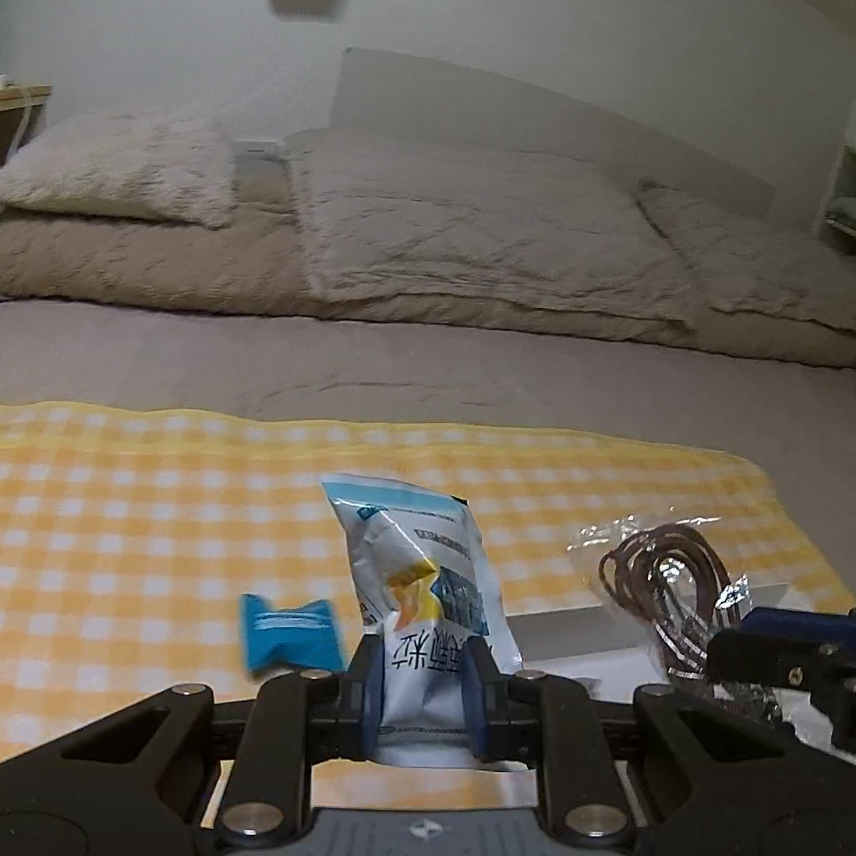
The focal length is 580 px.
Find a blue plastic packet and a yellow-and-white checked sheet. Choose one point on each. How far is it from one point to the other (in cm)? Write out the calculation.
Blue plastic packet: at (298, 635), depth ~ 35.9 cm
Yellow-and-white checked sheet: at (12, 572), depth ~ 33.4 cm
Gap across the image ~ 21.3 cm
Depth gap = 35.9 - 33.4 = 2.5 cm
Distance = sqrt(gap across the image**2 + depth gap**2) = sqrt(21.3**2 + 2.5**2) = 21.4 cm
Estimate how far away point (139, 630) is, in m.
0.340
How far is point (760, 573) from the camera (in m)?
0.526
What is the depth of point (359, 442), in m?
0.553
